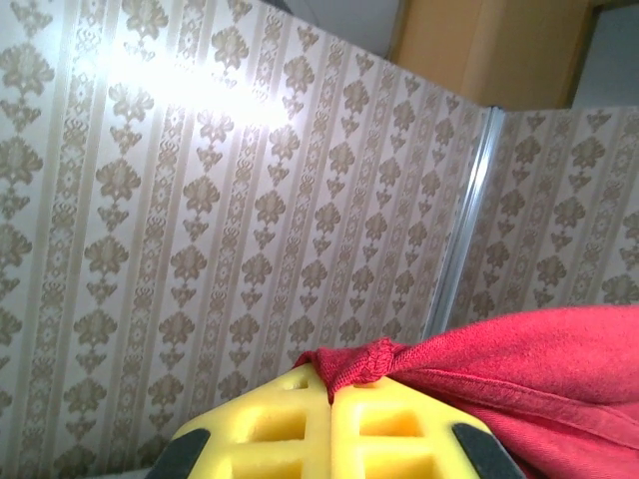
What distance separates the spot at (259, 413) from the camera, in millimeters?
That's 71 millimetres.
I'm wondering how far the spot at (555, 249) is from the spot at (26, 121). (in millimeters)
My estimate is 1036 millimetres.
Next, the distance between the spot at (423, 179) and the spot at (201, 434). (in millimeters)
That's roughly 984 millimetres.
